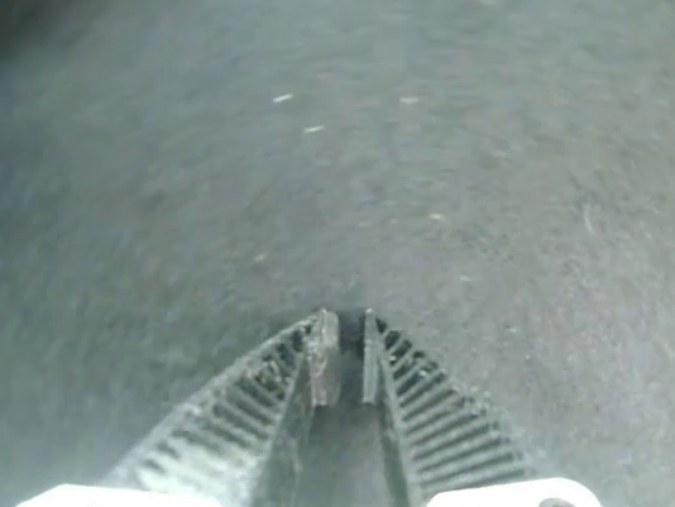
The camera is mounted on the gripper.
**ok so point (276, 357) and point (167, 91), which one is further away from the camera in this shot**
point (167, 91)

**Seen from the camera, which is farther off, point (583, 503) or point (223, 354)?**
point (223, 354)

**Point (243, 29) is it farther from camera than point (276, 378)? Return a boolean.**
true

